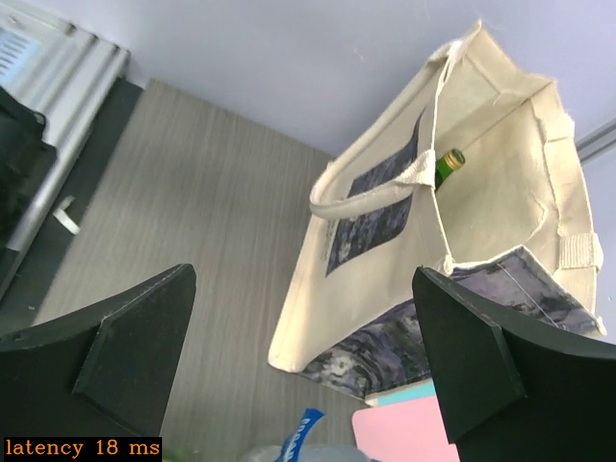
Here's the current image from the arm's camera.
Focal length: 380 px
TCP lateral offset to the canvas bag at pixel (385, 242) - Right 7 cm.
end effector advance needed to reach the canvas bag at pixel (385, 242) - 14 cm.
